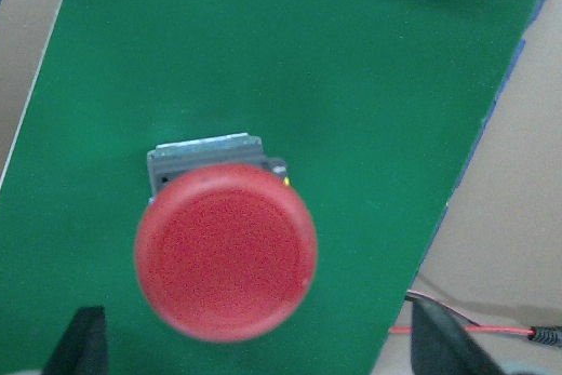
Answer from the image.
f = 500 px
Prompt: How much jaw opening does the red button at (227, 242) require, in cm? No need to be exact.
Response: 5

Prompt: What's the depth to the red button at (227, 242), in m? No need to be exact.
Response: 0.13

